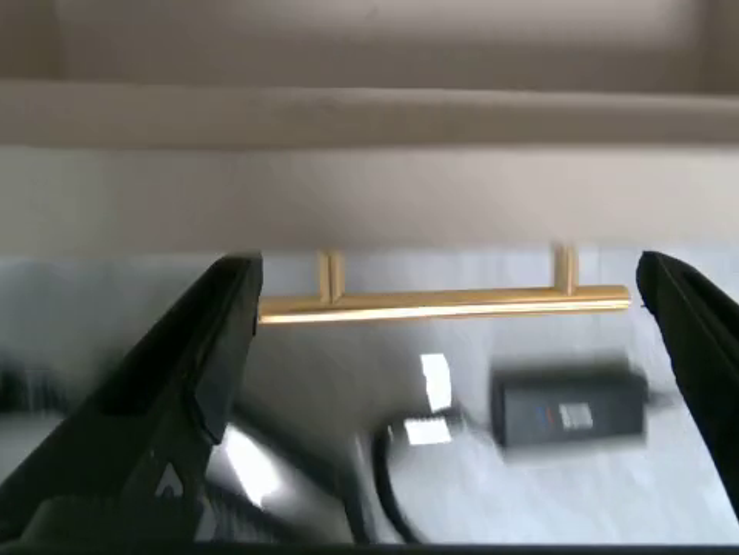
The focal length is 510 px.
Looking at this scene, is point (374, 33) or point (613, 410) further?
point (613, 410)

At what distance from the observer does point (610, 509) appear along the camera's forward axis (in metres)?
0.660

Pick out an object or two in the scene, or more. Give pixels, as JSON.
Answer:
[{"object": "drawer handle", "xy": [442, 309]}]

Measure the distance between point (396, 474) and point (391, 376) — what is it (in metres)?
0.128

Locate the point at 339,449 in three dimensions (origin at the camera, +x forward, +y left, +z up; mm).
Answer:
(620, 36, -210)

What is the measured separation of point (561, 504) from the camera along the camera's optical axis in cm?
65.3

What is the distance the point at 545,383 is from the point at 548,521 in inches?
8.01

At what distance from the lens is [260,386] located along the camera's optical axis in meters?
0.604

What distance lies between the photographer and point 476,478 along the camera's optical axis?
2.093 ft

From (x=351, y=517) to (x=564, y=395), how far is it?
0.325 m

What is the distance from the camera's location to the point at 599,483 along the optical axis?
65.0 cm

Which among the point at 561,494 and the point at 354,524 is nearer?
the point at 354,524

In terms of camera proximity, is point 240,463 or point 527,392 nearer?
point 240,463

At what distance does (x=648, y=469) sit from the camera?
2.133 feet

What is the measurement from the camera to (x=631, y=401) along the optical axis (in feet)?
2.012

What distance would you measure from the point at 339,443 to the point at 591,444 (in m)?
0.327

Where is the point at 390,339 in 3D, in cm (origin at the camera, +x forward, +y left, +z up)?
(60.4, -2.6, -7.5)

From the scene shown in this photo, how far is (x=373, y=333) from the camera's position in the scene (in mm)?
602
